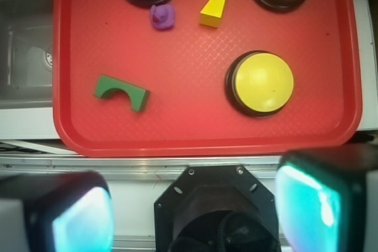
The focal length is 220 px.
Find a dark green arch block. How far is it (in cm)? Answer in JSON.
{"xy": [125, 86], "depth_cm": 26.1}
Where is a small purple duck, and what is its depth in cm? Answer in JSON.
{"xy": [163, 16], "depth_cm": 26.9}
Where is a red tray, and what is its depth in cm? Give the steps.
Pixel: (194, 123)
Edge pixels: (53, 50), (357, 50)
Apparent size = 357 - 53 = 304 px
Actual size ≈ 40.5 cm
Depth = focal length × actual size / apparent size = 220 × 40.5 / 304 = 29.3 cm
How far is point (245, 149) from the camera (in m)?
0.28
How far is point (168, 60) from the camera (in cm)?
28.9
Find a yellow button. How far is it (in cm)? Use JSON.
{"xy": [261, 83], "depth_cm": 25.8}
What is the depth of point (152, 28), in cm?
29.1
